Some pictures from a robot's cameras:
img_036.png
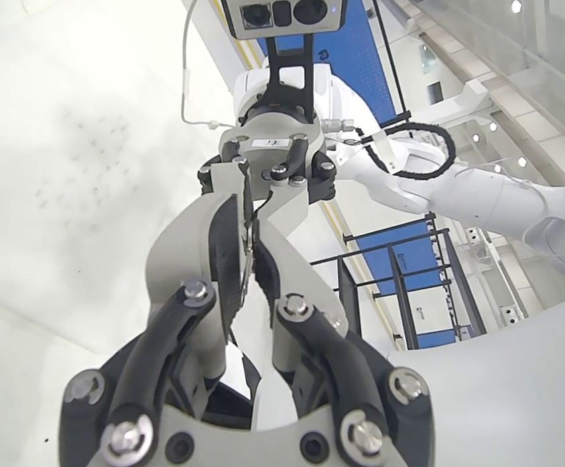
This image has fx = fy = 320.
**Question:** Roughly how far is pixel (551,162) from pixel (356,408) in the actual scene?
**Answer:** 6.197m.

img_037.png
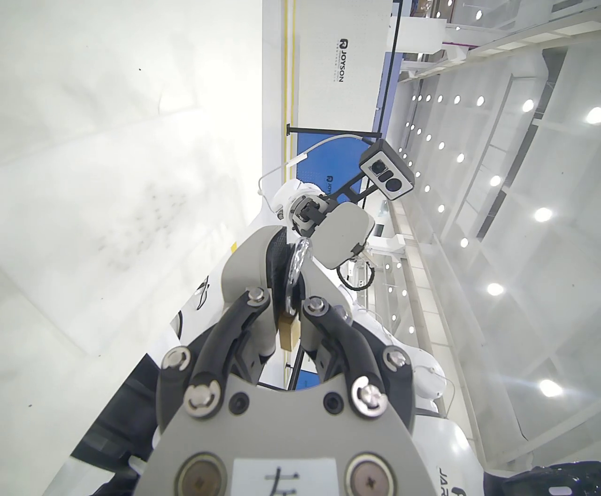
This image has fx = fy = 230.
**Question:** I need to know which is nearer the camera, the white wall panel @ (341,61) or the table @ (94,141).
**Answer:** The table.

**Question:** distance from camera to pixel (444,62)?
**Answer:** 8.551m.

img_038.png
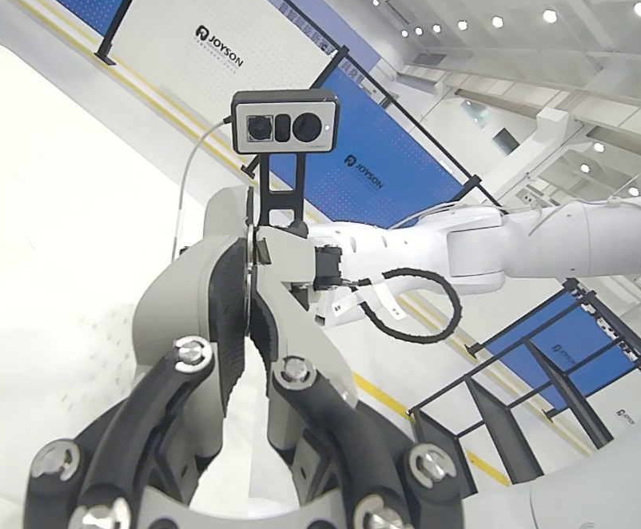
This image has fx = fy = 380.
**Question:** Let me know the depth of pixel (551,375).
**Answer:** 1.952m.

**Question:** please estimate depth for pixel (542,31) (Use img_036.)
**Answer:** 5.050m.

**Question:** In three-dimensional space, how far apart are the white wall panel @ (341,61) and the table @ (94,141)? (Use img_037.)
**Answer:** 3.090m.

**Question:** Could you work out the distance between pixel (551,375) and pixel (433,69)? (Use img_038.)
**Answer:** 6.972m.

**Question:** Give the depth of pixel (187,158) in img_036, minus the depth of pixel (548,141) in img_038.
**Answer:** -5.322m.

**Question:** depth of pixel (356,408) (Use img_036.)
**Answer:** 0.068m.

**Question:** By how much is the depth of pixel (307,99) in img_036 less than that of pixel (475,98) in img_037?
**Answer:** 7.926m.

